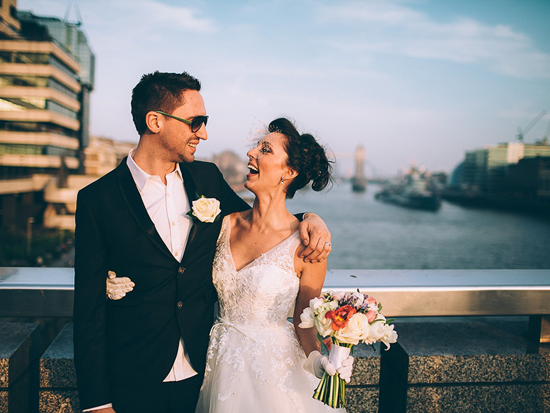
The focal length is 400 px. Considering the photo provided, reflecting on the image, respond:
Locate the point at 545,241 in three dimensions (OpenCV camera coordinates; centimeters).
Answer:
(5067, 645, 7566)

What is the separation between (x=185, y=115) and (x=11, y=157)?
201ft

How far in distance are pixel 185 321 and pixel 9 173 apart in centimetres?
6166

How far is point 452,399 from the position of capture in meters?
2.52

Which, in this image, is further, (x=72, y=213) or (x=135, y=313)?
(x=72, y=213)

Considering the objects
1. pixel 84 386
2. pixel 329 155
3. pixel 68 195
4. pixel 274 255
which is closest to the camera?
pixel 84 386

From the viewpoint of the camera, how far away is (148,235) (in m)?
1.98

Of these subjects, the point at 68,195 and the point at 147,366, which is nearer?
the point at 147,366

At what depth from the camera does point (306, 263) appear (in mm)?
2337

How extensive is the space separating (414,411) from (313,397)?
33.2 inches

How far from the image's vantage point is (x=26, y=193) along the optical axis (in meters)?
58.9

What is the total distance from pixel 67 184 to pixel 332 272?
73100mm

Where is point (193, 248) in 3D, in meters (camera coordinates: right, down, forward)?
(-0.43, 0.22, 2.11)

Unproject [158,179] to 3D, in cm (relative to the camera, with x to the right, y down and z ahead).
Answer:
(-65, -15, 221)

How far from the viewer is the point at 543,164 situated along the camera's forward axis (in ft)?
154

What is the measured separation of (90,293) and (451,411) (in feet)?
7.43

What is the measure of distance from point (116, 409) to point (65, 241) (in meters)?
72.2

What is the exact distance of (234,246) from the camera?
2.50m

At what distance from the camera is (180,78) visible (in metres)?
2.20

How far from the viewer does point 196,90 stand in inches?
90.6

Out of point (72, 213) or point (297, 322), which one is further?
point (72, 213)

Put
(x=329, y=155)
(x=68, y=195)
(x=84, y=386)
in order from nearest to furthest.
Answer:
(x=84, y=386) → (x=329, y=155) → (x=68, y=195)

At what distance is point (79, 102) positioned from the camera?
72271 millimetres
